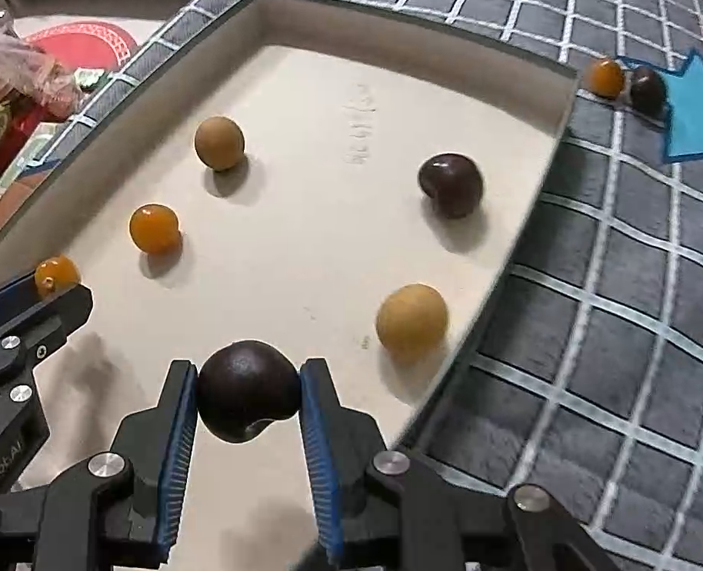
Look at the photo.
What's the range from the camera to the dark fruit near x=248, y=390 in cm? Return JSON.
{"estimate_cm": 10.9}
Checking: how far is the yellow fruit near x=411, y=324 from my camera right now in cm? Return JSON.
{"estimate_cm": 16.2}
Depth-wise, pixel x=147, y=487 or pixel x=266, y=487: which comes first? Return JSON.
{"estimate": "pixel x=147, y=487"}
